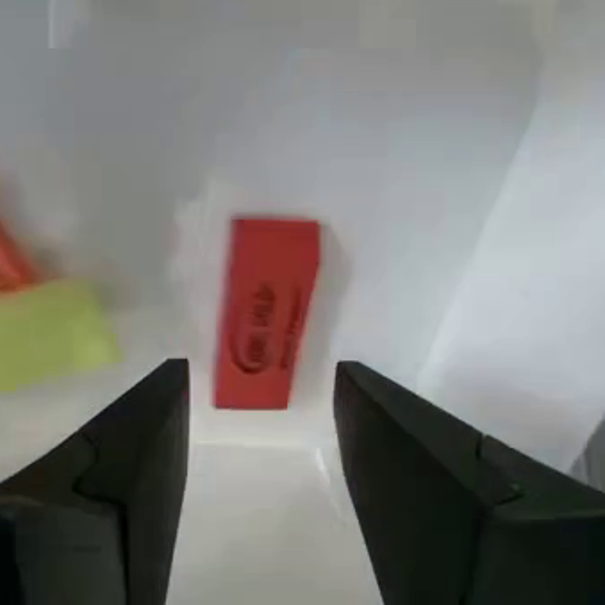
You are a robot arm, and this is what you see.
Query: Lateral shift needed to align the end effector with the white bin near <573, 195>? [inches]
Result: right: 2.9 in
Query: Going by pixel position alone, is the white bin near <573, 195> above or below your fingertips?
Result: above
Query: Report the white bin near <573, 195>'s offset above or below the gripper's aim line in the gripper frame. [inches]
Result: up: 1.2 in
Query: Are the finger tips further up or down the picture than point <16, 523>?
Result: up
